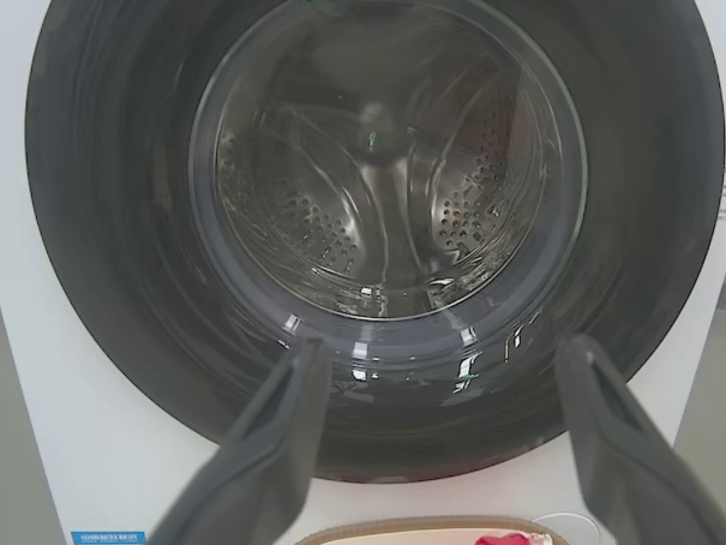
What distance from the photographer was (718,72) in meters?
0.378

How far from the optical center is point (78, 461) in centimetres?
52.4

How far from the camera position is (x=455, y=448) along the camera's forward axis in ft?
1.647

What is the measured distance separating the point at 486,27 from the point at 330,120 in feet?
0.458

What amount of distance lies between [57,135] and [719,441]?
1.087 metres

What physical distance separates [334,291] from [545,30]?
0.272 meters

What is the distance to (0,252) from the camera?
17.80 inches

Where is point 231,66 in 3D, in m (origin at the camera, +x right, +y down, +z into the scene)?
(-0.090, -0.143, 0.427)

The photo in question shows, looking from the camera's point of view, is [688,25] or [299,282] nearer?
[688,25]

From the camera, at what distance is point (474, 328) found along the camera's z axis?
1.726 feet

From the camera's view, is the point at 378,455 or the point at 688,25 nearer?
the point at 688,25

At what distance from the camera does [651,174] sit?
16.74 inches

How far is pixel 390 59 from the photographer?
0.450m

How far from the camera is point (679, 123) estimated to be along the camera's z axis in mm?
400

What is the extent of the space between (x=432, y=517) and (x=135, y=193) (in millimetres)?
418

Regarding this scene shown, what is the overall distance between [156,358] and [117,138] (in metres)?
0.165

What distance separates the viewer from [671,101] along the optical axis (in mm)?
396

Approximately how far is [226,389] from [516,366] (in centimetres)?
24.6

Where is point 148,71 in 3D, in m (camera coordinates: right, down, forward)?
(-0.136, -0.128, 0.399)

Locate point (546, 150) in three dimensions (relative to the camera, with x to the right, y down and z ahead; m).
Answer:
(0.149, -0.099, 0.462)
